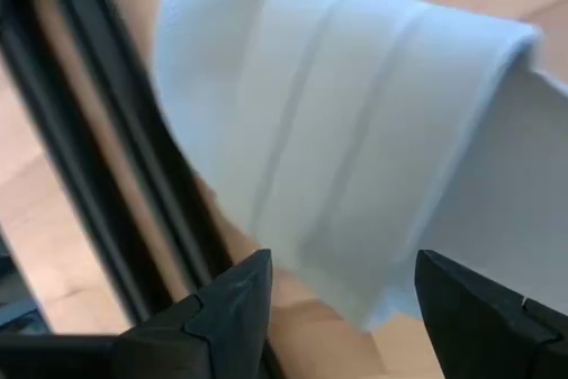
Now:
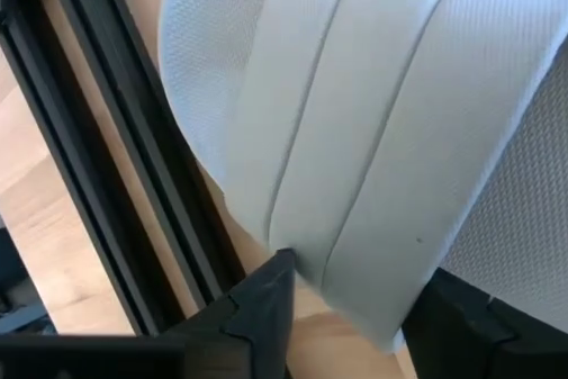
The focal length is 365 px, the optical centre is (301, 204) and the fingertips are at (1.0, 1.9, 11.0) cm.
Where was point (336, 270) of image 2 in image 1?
[320, 258]
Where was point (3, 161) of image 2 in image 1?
out of view
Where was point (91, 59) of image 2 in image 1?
[87, 64]
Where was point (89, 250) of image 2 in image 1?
[83, 246]
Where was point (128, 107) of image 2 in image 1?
[123, 110]
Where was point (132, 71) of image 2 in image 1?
[126, 77]
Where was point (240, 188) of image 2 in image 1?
[231, 187]
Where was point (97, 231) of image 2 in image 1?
[92, 228]
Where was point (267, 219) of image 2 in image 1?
[255, 212]
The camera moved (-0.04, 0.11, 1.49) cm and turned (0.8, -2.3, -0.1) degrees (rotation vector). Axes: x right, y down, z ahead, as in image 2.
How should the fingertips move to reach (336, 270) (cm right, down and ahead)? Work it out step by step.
Match in image 1: (320, 258)
Lens distortion: small
With the camera's turn undone = (320, 258) rotated by (-0.8, 2.3, 0.1) degrees = (335, 263)
Disparity in y = 263 - 270 = -7 px, too small to triangulate
Estimated depth ≈ 9.9 cm
Right of the camera = (x - centre x) × depth / focal length = (336 - 301) × 9.9 / 365 = 0.9 cm
Down from the camera = (y - centre y) × depth / focal length = (270 - 204) × 9.9 / 365 = 1.8 cm
Offset = (right, down, depth) - fingertips = (0.9, 1.8, 9.9) - (1.0, 1.9, 11.0) = (-0.1, -0.1, -1.1) cm
Would closing now pinch that exact spot? yes
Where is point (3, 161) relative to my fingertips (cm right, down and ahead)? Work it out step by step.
Match in image 1: out of view, so can't triangulate
Estimated depth ≈ 24.6 cm
Right of the camera ≈ -20.4 cm
Down from the camera ≈ -2.9 cm
Offset = (right, down, depth) - fingertips = (-20.4, -2.9, 24.6) - (1.0, 1.9, 11.0) = (-21.4, -4.8, 13.6) cm
Would closing now pinch that exact spot? no
